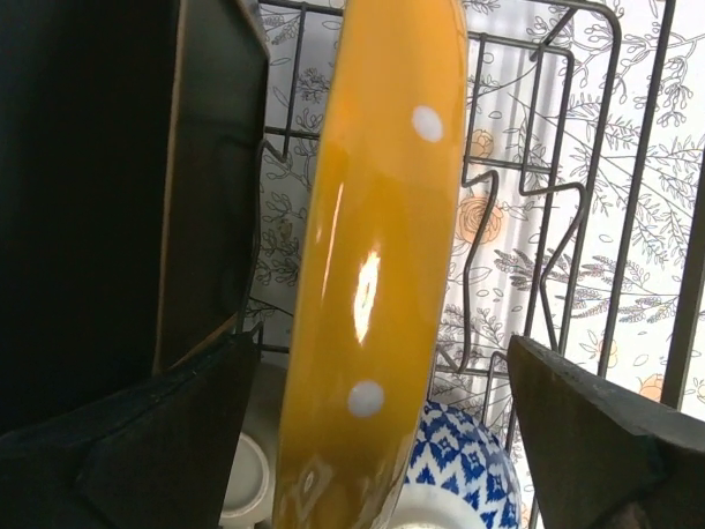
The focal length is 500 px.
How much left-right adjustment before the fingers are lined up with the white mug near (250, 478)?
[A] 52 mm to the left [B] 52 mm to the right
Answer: [A] 52 mm to the left
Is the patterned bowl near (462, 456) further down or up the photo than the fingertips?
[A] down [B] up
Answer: [A] down
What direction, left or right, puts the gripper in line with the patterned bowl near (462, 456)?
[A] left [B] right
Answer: [B] right
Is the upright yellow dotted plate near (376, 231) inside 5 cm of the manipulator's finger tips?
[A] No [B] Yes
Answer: [A] No
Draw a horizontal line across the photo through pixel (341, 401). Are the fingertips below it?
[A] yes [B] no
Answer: [B] no
